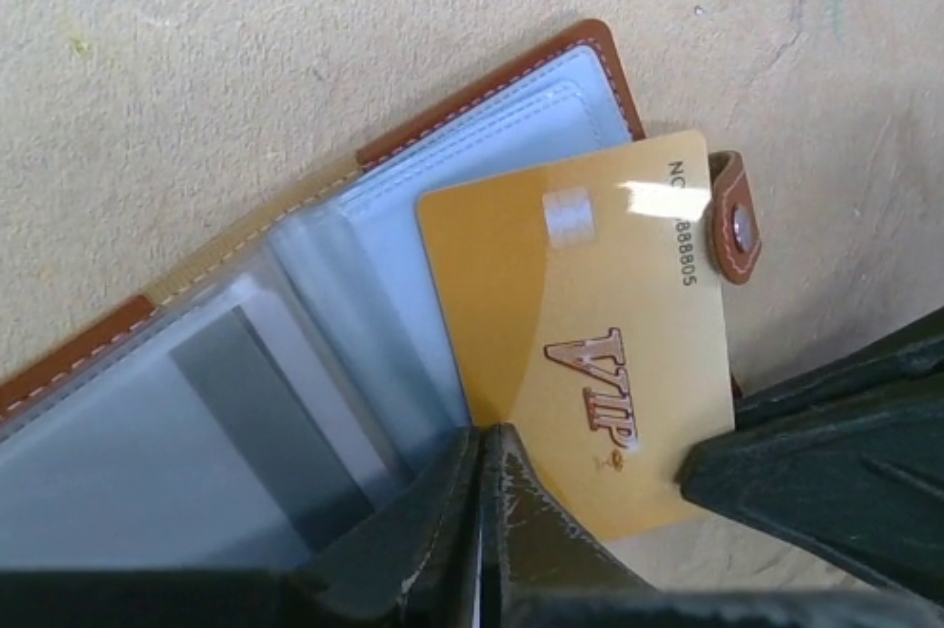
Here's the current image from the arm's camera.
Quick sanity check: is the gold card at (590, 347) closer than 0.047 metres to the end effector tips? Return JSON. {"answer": true}
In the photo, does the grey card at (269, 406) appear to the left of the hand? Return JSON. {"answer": true}
